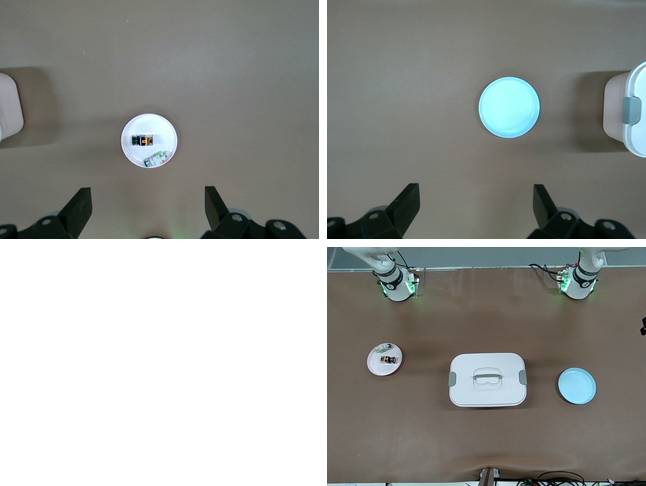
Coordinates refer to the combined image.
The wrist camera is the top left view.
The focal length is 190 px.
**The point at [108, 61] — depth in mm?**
approximately 606 mm

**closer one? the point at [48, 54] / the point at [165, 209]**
the point at [48, 54]

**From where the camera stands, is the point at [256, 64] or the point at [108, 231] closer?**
the point at [256, 64]

